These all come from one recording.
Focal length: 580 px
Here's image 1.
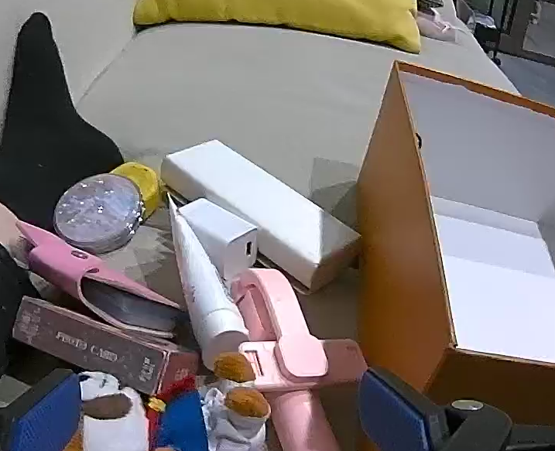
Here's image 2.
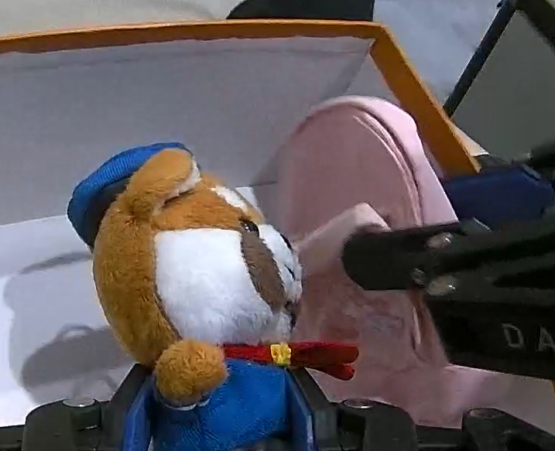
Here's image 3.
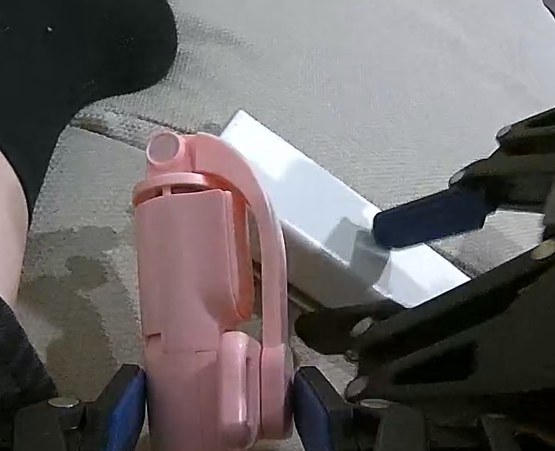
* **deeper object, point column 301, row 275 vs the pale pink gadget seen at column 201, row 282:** point column 301, row 275
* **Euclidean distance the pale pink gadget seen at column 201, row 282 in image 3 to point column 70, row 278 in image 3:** 0.083 metres
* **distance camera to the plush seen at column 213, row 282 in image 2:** 0.137 metres
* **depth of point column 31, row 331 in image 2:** 0.233 metres
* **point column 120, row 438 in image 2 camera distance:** 0.096 metres
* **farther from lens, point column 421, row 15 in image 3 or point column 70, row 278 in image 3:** point column 421, row 15 in image 3
